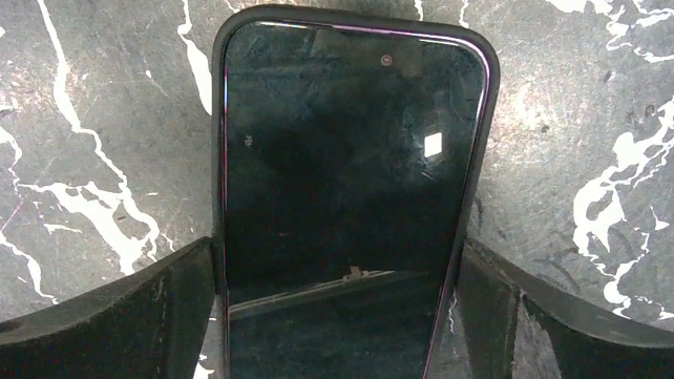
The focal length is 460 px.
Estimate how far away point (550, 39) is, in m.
0.12
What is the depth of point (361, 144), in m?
0.12
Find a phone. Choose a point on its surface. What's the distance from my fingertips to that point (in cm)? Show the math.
Where the fingertips would meet: pixel (334, 248), depth ~ 14.9 cm
Phone: pixel (353, 101), depth ~ 11.6 cm
Forward = object depth - fingertip depth = 11.6 - 14.9 = -3.3 cm
Right of the fingertips ~ 0.6 cm
Down from the fingertips ~ -4.1 cm
Distance = sqrt(forward**2 + right**2 + down**2) = sqrt((-3.3)**2 + 0.6**2 + (-4.1)**2) = 5.3 cm
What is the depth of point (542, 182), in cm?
14.3
